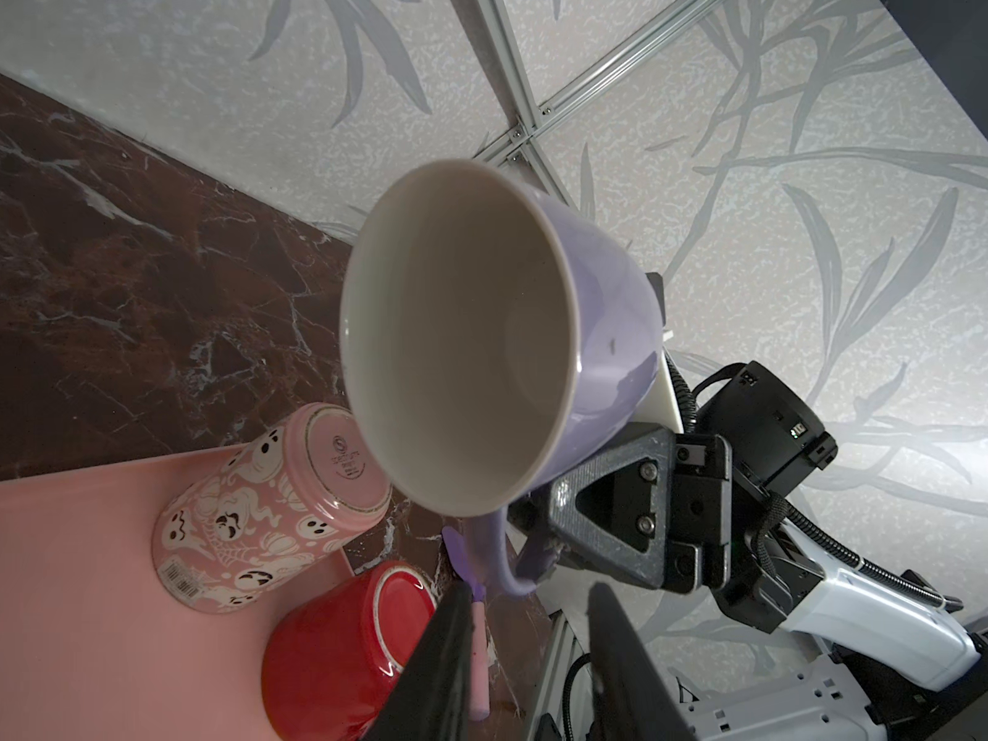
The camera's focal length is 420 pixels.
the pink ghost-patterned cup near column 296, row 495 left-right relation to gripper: left
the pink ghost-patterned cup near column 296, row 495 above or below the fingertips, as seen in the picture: above
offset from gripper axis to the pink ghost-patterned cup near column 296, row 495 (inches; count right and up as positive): (-5.3, -3.0)
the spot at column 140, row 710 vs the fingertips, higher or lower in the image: lower
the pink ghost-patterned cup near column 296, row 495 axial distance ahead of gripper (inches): 4.5
